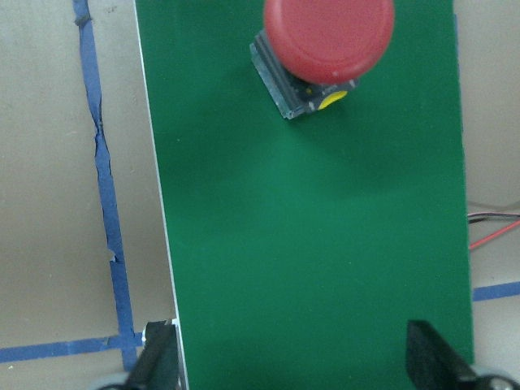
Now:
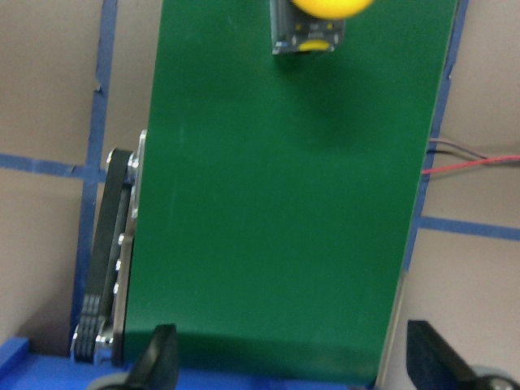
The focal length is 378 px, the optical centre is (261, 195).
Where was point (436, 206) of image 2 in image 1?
[486, 276]
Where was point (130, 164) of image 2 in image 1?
hidden
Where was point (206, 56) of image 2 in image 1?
[218, 237]
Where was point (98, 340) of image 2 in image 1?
out of view
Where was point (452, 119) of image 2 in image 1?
[477, 184]
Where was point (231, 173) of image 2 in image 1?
[273, 343]
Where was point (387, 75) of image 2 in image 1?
[408, 200]
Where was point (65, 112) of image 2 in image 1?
[87, 289]
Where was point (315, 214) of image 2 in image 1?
[371, 358]
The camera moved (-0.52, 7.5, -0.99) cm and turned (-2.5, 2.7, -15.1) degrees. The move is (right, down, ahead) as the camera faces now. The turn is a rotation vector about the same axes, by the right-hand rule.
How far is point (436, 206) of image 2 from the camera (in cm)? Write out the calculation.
In image 1: (486, 276)
Lens distortion: small
Without the rotation = (486, 276) rotated by (2.5, -2.7, 15.1) degrees = (435, 309)
Shift in y = 309 - 206 = 103 px
Pixels from centre = 309 - 195 = 114 px
Depth = (focal length * move down - pixels from centre * move ahead) / shift = (378 * 7.5 - 114 * (-0.99)) / 103 = (2835 - (-112.86)) / 103 = 2947.86 / 103 = 28.6 cm
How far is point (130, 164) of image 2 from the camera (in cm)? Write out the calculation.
In image 1: hidden, so can't triangulate
Depth by eye ≈ 23.0 cm
